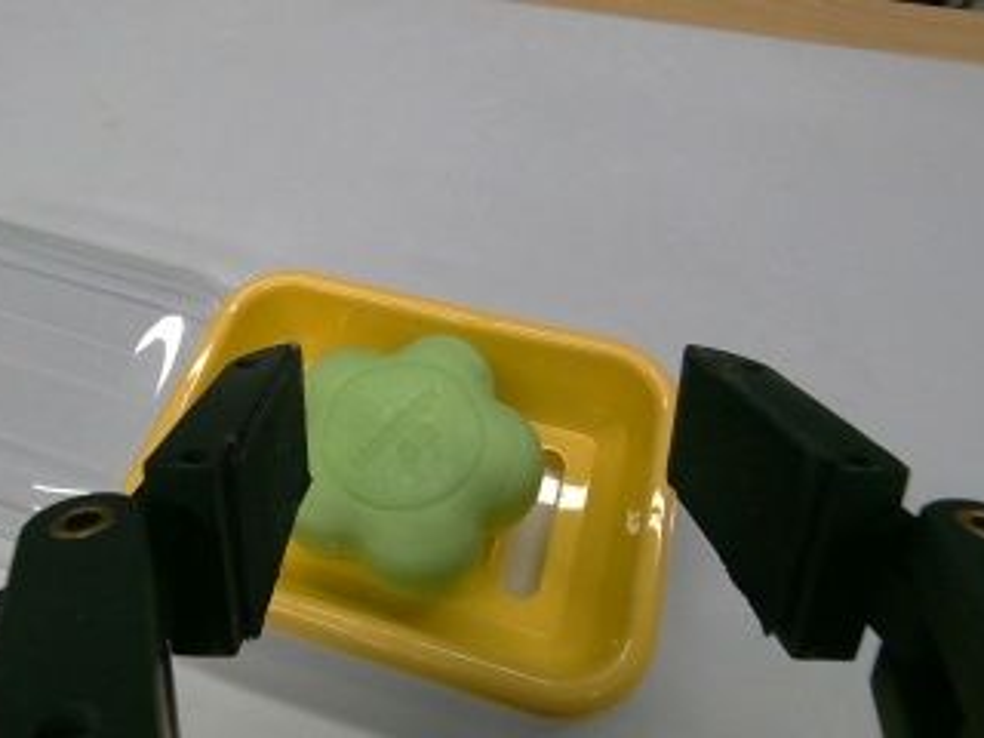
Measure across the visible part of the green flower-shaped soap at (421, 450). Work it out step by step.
True size ≈ 6.2 cm
Opposite edges: (413, 591), (429, 336)
Apparent size = √((429 − 413)² + (591 − 336)²) = 256 px
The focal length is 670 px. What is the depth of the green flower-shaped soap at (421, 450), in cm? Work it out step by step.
Depth = focal length × true size ÷ apparent size = 670 × 6.2 ÷ 256 = 16.2 cm
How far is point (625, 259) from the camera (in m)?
0.239
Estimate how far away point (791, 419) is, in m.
0.077
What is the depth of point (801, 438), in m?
0.073
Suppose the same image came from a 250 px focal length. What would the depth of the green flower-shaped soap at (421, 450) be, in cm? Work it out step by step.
Depth = focal length × true size ÷ apparent size = 250 × 6.2 ÷ 256 = 6.1 cm
